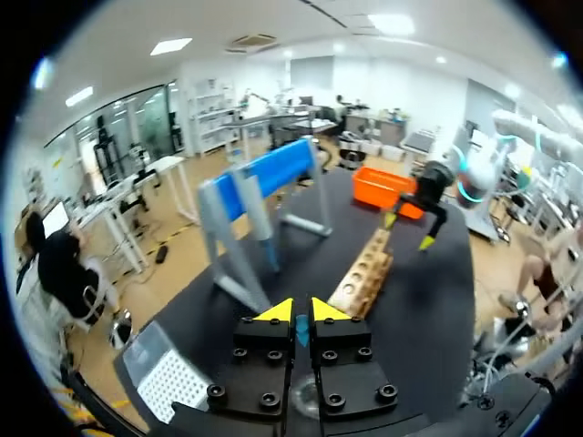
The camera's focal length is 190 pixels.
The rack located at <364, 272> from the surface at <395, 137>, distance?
Around 390 centimetres.
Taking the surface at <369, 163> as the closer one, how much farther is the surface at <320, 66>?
Around 101 centimetres.
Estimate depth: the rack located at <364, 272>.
Around 35 centimetres.
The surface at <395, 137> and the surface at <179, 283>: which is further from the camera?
The surface at <395, 137>.
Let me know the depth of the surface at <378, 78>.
Around 352 centimetres.
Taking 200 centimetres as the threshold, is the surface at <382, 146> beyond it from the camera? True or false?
True.
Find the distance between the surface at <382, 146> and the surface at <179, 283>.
Around 389 centimetres.
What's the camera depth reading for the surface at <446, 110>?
Around 302 centimetres.
